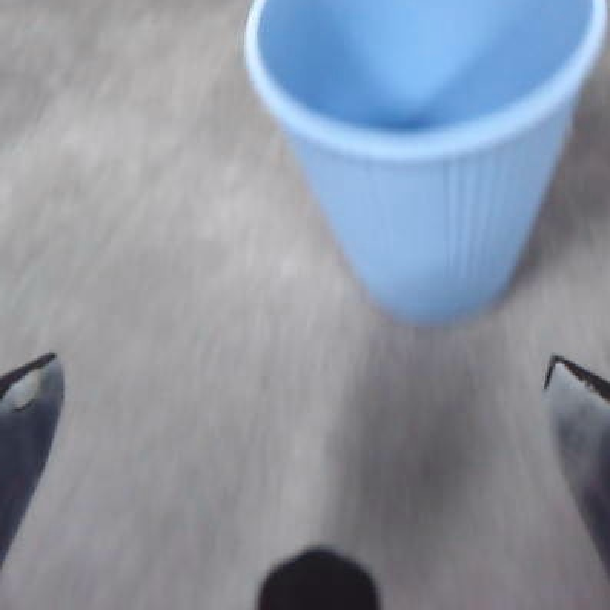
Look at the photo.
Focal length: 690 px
How far off is the cup at (423, 42) from the hand's fingertips?
[1] 0.084 meters [2] 0.119 meters [3] 0.237 meters [4] 0.168 meters
[2] 0.119 meters
